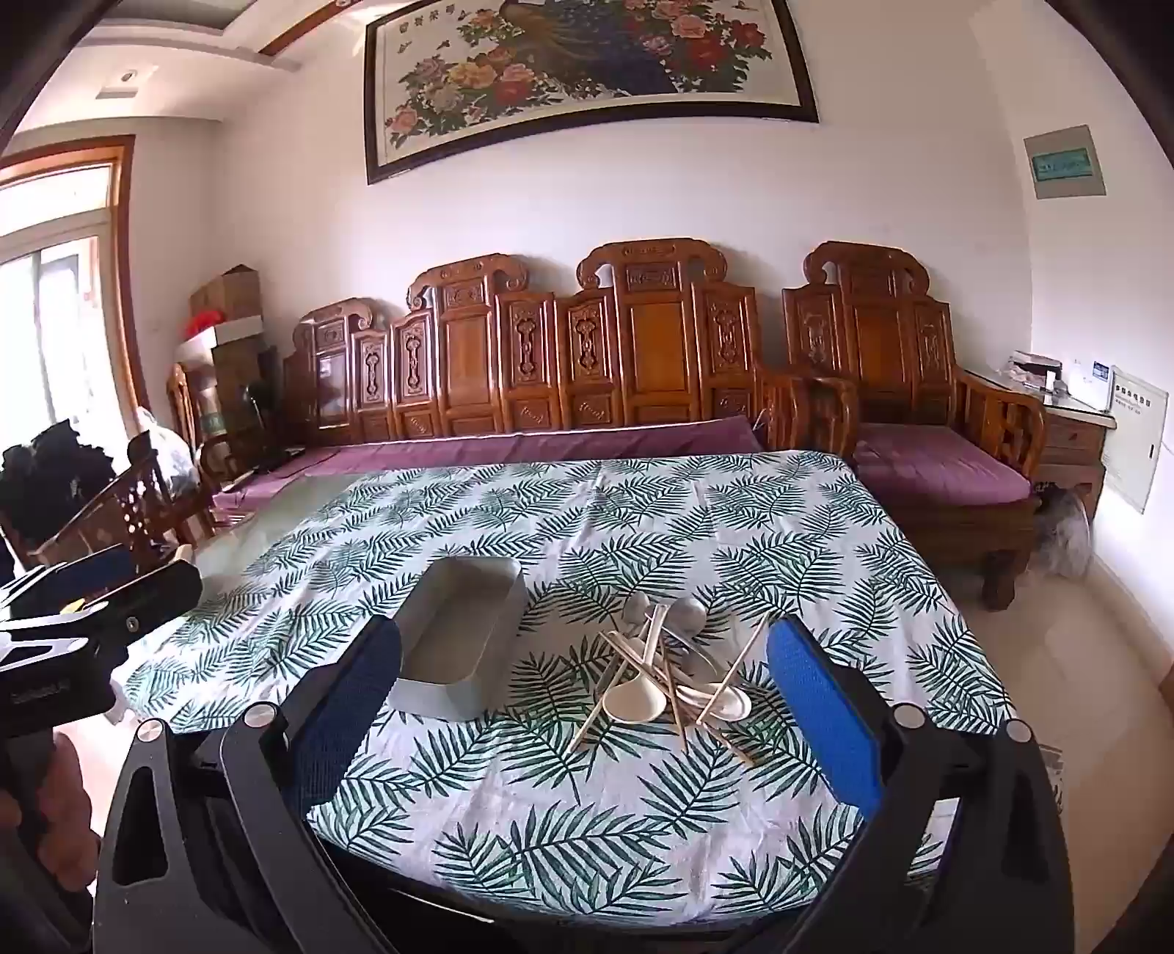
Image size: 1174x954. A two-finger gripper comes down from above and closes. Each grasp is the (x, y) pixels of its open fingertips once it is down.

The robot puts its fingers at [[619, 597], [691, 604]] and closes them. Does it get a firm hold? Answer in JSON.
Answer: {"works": false, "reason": "finger_hits_object"}

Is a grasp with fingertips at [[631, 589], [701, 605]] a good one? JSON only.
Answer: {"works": false, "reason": "slips"}

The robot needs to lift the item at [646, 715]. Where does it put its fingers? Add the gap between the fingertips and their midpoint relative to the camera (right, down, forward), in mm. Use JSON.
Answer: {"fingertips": [[597, 657], [682, 665]], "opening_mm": 86, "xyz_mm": [54, 163, 422]}

